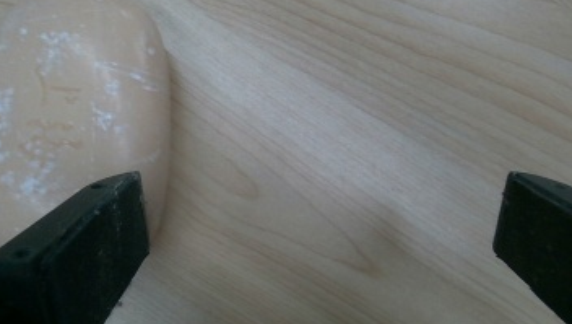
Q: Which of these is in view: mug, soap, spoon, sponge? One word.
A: Soap
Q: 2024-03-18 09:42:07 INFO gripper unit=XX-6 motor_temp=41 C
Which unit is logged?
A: The logged unit is XX-6.
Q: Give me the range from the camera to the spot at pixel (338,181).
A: About 5.0 in
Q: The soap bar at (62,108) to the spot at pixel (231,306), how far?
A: About 3.2 in
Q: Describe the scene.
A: A pale peach bar of soap with worn, whitish marks lies at the left on a light wood-grain surface. Two dark gripper fingers reach in from the lower left and right edges. The surface between them is empty.
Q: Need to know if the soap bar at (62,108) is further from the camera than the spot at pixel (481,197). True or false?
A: False
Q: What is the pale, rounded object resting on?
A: It is resting on a light wood-grain surface.
